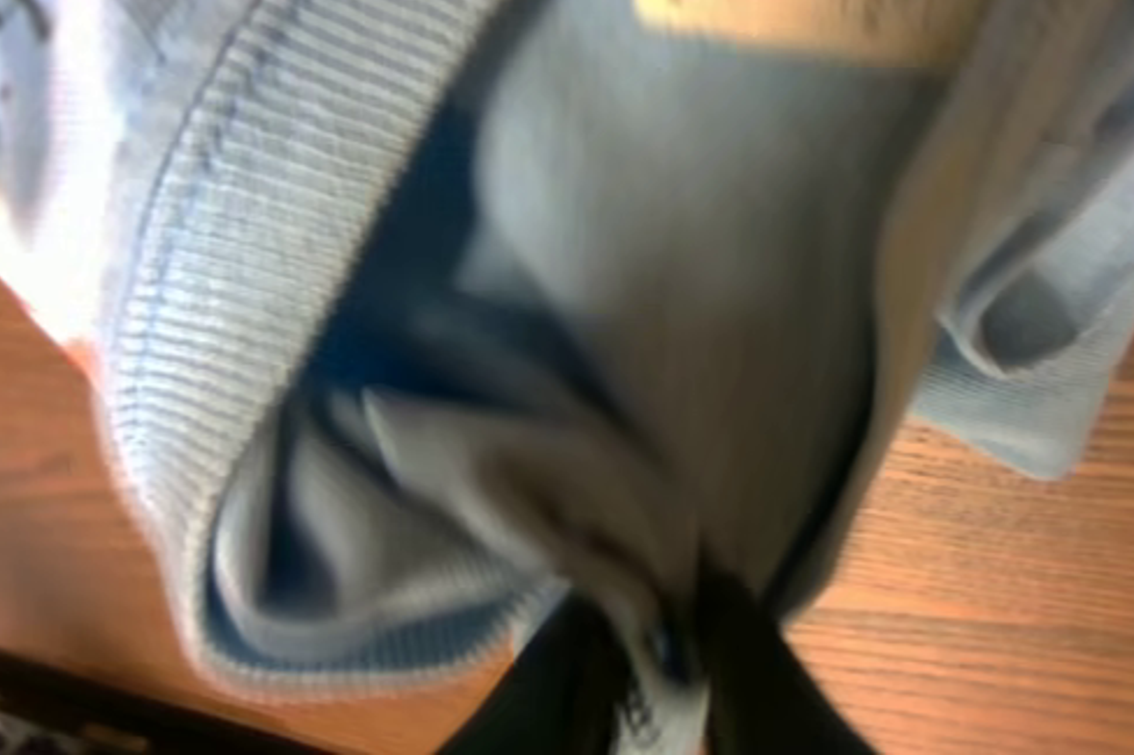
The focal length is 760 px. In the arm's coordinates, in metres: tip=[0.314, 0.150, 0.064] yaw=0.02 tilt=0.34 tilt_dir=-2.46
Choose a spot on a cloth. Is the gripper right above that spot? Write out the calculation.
Cloth: pixel (510, 275)
Where the gripper would land: (653, 610)
Error right in the picture ≈ -0.028 m
Error up in the picture ≈ 0.028 m
Picture right, in the arm's axes = (cos(yaw), sin(yaw)) = (cos(0.02), sin(0.02)) = (1.000, 0.020)
Picture up, in the arm's axes = (-sin(yaw), cos(yaw)) = (-0.020, 1.000)
Move = error right × picture right + error up × picture up = -0.028 × (1.000, 0.020) + 0.028 × (-0.020, 1.000) = (-0.029, 0.027) m
New position = tip + move = (0.314, 0.150) + (-0.029, 0.027) = (0.285, 0.177) m
Distance to move = √((-0.029)² + 0.027²) = 0.040 m
Lined up (within 0.02 m)? 0.040 ≥ 0.02, so no
